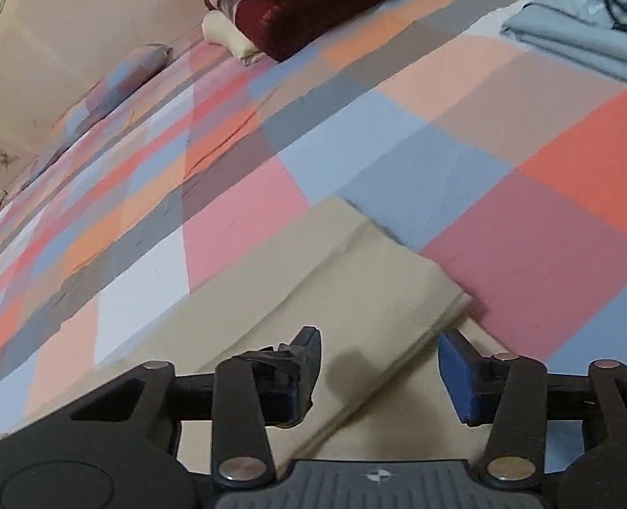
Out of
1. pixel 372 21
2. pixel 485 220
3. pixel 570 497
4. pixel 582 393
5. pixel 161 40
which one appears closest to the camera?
pixel 570 497

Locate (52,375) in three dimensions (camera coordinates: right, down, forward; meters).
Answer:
(-0.234, 0.109, 0.343)

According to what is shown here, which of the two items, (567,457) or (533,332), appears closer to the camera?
(567,457)

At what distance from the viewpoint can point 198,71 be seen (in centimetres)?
90.7

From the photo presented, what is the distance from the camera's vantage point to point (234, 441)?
6.6 cm

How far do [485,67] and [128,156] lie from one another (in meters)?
0.599

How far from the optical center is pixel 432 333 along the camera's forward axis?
0.565 feet

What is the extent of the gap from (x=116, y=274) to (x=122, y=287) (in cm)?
3.5

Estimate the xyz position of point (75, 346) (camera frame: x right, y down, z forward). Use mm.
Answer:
(-212, 83, 354)

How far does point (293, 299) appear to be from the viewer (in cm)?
21.5

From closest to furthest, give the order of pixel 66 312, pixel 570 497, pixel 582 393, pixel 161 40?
pixel 570 497 → pixel 582 393 → pixel 66 312 → pixel 161 40

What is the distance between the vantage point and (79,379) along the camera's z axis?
1.015ft

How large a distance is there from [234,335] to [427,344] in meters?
0.094

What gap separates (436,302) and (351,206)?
0.102 metres

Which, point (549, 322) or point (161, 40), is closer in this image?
point (549, 322)

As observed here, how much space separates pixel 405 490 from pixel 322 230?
0.704 ft

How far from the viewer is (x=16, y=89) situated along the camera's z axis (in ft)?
4.898

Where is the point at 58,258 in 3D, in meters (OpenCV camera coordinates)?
(-0.356, 0.013, 0.557)

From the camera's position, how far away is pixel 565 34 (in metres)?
0.253

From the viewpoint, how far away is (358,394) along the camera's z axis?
0.173 m

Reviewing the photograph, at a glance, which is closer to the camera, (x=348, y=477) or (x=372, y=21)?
(x=348, y=477)

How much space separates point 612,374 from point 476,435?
7.8 cm

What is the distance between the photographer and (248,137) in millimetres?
451
